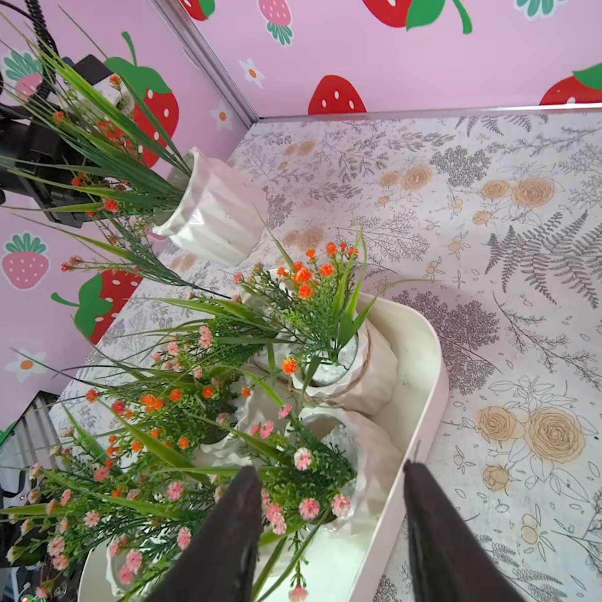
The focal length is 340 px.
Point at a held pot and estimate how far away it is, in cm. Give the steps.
Position in the image: (214, 208)
Edge pixels: (195, 255), (236, 169)
Size in the image = √((236 - 195)² + (255 - 169)²) = 95 px
Actual size ≈ 8.2 cm
Distance from the camera = focal length × actual size / size in the image = 340 × 8.2 / 95 = 29.3 cm
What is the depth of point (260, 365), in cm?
33.5
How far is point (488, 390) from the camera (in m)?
0.30
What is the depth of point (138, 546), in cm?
22.3
